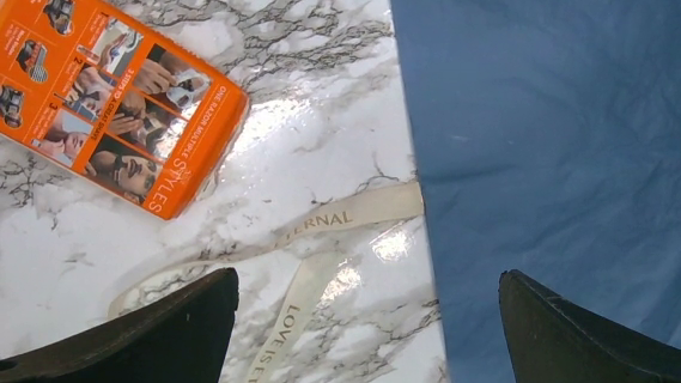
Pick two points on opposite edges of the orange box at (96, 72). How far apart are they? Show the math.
True size ≈ 10.0 cm
Edge pixels: (46, 156), (131, 16)
Size in the image = √((131 - 46)² + (156 - 16)²) = 164 px
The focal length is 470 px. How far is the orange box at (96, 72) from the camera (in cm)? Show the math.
Distance from the camera = focal length × true size / size in the image = 470 × 10.0 / 164 = 28.7 cm
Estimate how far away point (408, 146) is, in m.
0.346
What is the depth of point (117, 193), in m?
0.297
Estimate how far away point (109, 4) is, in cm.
28.0
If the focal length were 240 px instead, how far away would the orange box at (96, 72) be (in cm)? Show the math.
Distance from the camera = focal length × true size / size in the image = 240 × 10.0 / 164 = 14.6 cm
